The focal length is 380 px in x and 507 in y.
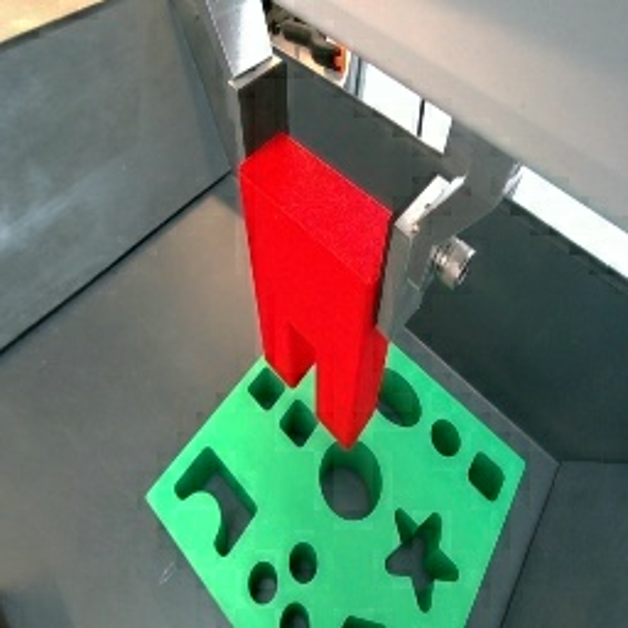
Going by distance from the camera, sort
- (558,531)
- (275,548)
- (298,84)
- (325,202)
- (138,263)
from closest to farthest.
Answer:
(325,202)
(275,548)
(558,531)
(298,84)
(138,263)

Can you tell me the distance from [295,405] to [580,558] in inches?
10.04

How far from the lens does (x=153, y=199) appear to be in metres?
0.50

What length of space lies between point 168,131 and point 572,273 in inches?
18.99

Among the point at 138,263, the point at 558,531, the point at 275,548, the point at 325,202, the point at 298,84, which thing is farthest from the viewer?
the point at 138,263

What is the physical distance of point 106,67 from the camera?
0.48 meters

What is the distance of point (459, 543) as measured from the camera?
29.9cm

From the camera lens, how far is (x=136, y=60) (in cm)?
49.6

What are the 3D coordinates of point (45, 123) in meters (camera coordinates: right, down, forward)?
(-0.303, -0.165, 0.439)

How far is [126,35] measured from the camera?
0.49 m

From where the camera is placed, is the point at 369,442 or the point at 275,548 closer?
the point at 275,548

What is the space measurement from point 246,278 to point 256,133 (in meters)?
0.33

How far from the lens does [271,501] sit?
30.7 cm

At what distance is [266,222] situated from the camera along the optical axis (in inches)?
5.97

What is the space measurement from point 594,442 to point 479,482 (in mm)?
110

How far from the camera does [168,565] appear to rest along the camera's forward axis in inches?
12.91

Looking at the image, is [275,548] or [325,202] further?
[275,548]

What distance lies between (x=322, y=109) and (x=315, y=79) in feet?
0.08

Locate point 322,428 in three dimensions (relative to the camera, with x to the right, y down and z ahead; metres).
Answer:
(0.014, 0.076, 0.338)

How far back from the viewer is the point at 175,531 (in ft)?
0.96

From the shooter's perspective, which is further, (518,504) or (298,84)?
(298,84)

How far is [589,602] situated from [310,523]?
0.22m

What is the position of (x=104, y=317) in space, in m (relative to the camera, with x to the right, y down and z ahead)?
(-0.235, 0.003, 0.440)
